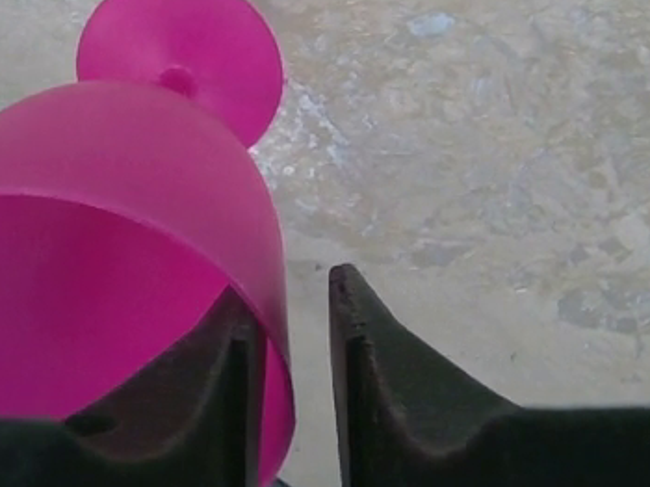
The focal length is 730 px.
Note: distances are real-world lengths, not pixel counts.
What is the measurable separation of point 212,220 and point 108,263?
0.210 feet

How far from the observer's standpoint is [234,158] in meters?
0.165

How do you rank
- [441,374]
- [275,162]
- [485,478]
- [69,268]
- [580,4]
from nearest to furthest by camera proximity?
[485,478] → [441,374] → [69,268] → [580,4] → [275,162]

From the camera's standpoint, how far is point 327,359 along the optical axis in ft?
1.119

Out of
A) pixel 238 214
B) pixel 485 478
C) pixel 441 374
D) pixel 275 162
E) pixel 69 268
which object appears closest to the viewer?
pixel 485 478

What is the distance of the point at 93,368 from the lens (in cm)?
17.4

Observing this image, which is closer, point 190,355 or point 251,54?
point 190,355

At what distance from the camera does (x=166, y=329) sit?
0.601 ft

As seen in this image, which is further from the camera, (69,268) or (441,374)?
(69,268)

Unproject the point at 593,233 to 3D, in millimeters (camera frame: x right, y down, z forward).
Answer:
(110, -5, 304)

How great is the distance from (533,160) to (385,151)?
2.30 inches

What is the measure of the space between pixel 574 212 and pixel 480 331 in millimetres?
69

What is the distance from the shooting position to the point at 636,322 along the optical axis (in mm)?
330

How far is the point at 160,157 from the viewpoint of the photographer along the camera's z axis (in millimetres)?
138

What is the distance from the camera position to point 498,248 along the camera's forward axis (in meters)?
0.308

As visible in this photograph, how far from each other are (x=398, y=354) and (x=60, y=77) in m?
0.217

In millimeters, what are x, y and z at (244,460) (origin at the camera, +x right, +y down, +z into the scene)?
(-10, 28, 96)

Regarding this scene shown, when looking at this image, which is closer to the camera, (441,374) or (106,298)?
(441,374)

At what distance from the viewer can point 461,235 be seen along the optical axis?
0.305m

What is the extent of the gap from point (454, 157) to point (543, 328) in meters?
0.097

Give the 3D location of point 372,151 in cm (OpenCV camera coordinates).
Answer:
(1.8, -3.6, 28.3)

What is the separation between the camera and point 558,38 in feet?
0.850

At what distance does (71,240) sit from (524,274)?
20.1 centimetres
